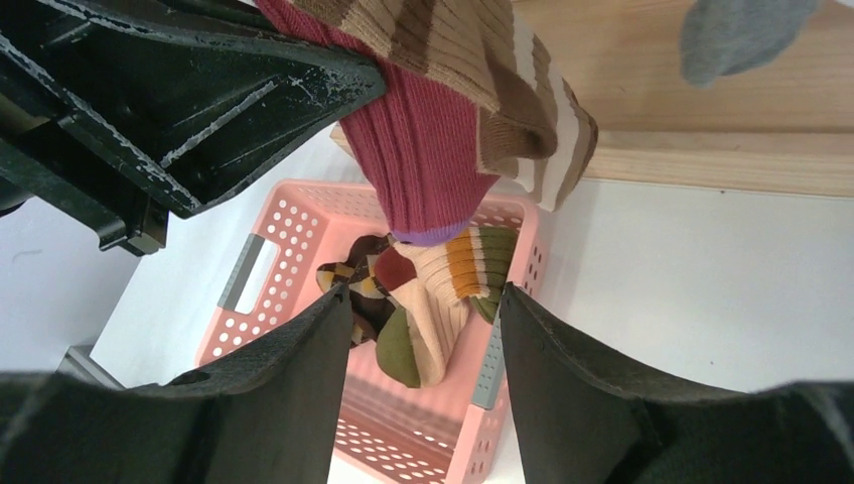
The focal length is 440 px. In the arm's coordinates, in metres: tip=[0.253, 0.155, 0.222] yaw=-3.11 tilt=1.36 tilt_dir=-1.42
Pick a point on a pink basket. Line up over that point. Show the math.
Pink basket: at (416, 436)
Where the gripper would land: (571, 372)
Offset right in the image ≈ -0.132 m
Offset up in the image ≈ -0.042 m
Image right, in the arm's axes = (cos(yaw), sin(yaw)) = (cos(-3.11), sin(-3.11)) = (-1.000, -0.032)
Image up, in the arm's axes = (-sin(yaw), cos(yaw)) = (0.032, -1.000)
Move = offset right × image right + offset up × image up = -0.132 × (-1.000, -0.032) + (-0.042) × (0.032, -1.000) = (0.131, 0.046) m
Goal = tip + move = (0.253, 0.155) + (0.131, 0.046) = (0.384, 0.201) m
Length of the move = √(0.131² + 0.046²) = 0.139 m
Lined up before moving (within 0.02 m)? 0.139 ≥ 0.02, so no
